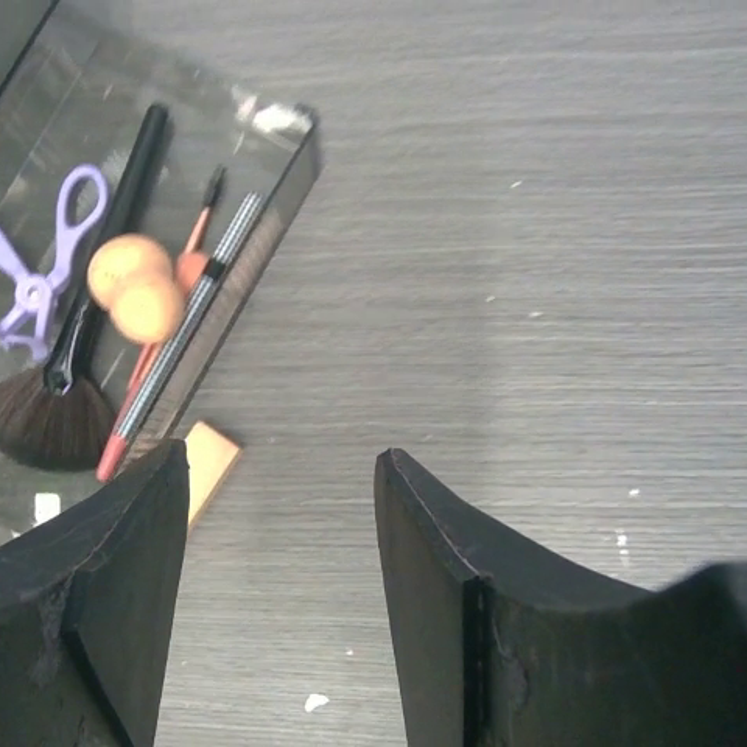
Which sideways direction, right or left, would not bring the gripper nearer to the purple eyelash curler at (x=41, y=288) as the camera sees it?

right

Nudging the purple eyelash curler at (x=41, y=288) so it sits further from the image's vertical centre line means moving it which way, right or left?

left

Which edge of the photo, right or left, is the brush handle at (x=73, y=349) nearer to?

left

